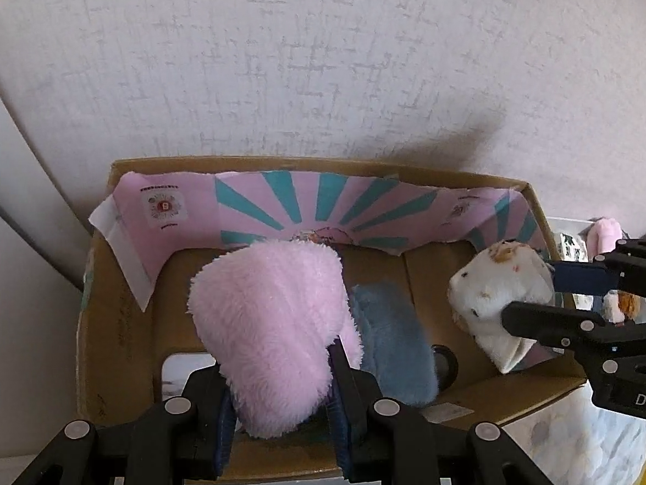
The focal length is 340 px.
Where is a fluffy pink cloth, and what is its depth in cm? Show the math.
Pixel: (269, 307)
Opposite edges: (244, 247), (320, 403)
Size in the image = √((320 - 244)² + (403 - 247)²) = 174 px
Real size ≈ 5.4 cm
Distance from the camera = focal length × real size / size in the image = 340 × 5.4 / 174 = 10.6 cm
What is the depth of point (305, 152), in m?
0.241
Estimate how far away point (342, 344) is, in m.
0.108
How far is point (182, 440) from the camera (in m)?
0.072
